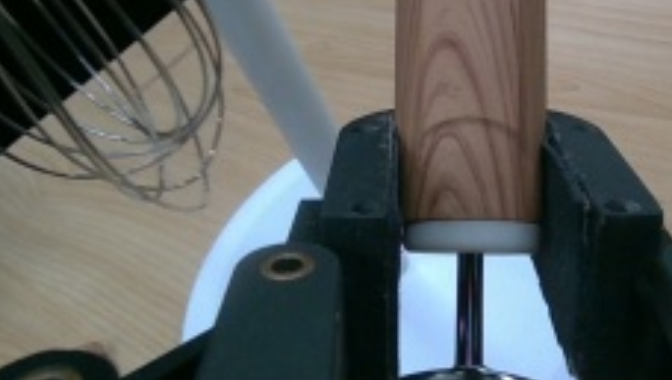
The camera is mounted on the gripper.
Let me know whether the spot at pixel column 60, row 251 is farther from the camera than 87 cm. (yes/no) No
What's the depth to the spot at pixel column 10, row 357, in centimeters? That's 38.2 cm.
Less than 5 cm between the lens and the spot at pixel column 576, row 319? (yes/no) No
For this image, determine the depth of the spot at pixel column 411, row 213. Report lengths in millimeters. Somewhere near 98 mm.
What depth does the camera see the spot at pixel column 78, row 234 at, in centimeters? Somewhere near 43.3 cm.
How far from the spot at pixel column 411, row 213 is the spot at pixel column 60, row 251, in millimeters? roughly 378 mm
